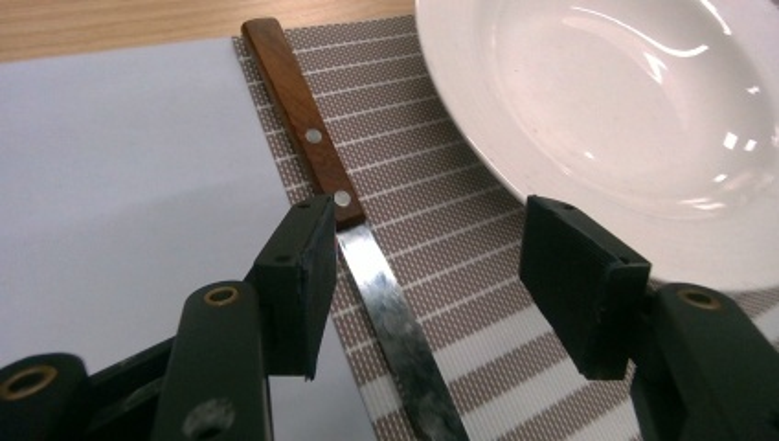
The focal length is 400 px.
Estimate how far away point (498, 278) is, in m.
0.159
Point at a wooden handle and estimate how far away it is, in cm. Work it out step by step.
Pixel: (285, 83)
Endpoints: (287, 129), (320, 114)
Apparent size = sqrt((320 - 287)^2 + (129 - 114)^2) = 36 px
Physical size ≈ 1.5 cm
Distance from the camera = focal length * physical size / apparent size = 400 * 1.5 / 36 = 16.7 cm
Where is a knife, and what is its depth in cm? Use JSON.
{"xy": [429, 405], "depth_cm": 13.3}
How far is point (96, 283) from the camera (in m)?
0.128
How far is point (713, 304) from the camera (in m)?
0.066
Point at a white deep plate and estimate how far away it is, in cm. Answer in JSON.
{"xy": [609, 96], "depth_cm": 20.0}
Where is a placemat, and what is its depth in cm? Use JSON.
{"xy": [445, 214], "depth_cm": 16.4}
